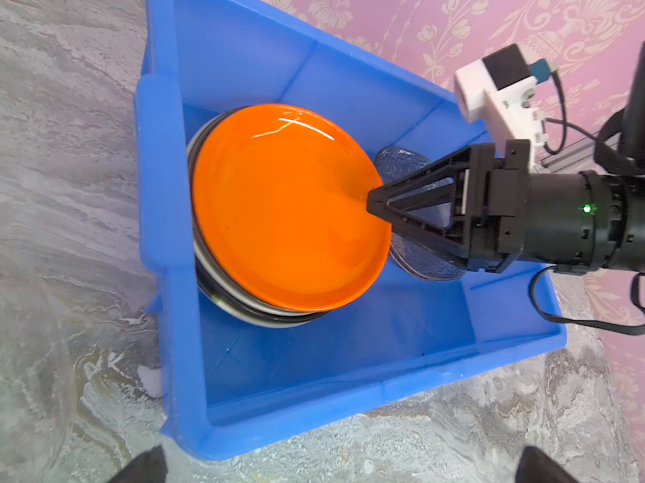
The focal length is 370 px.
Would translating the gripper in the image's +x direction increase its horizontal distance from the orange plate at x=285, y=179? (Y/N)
Y
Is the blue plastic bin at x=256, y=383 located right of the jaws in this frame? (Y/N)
N
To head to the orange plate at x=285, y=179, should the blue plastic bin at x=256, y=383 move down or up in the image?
up
